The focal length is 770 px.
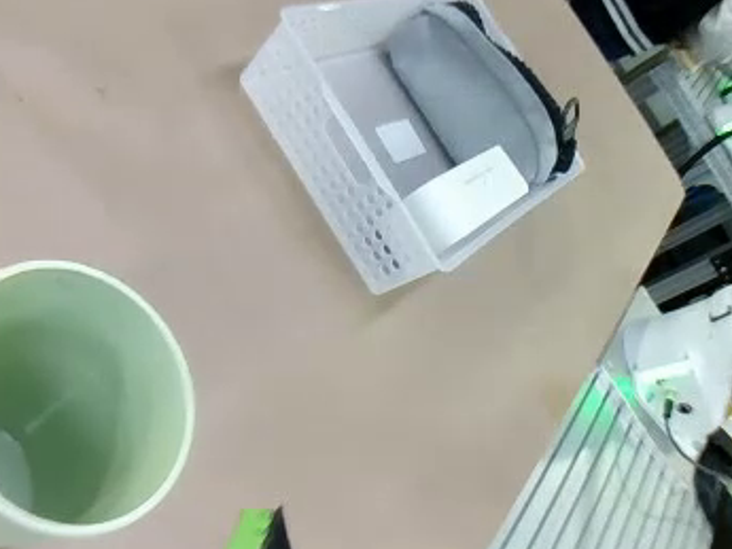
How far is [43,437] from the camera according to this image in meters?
0.34

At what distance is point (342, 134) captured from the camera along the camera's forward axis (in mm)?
511

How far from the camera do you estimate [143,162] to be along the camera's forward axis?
475mm

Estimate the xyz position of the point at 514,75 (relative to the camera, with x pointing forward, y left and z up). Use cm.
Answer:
(64.6, -12.7, 17.4)

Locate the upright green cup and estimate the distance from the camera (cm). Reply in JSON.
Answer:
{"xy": [51, 401], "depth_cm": 31.8}

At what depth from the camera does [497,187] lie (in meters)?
0.59

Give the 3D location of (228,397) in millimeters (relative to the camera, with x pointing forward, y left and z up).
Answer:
(448, 82, -72)

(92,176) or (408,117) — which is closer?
(92,176)

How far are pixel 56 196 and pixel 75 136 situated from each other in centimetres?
4.6

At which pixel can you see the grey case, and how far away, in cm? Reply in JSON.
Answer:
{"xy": [463, 90], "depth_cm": 65.9}

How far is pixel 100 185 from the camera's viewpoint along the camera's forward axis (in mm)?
447

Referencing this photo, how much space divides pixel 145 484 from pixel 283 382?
23.3 cm

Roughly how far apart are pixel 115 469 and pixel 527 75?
0.50m

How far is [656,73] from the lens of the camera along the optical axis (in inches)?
69.98

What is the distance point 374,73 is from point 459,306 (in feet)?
0.73

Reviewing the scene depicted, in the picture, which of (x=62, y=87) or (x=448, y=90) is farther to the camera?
(x=448, y=90)

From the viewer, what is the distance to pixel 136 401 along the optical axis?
0.904 feet

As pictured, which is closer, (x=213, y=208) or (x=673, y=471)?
(x=213, y=208)

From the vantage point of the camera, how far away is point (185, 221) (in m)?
0.48
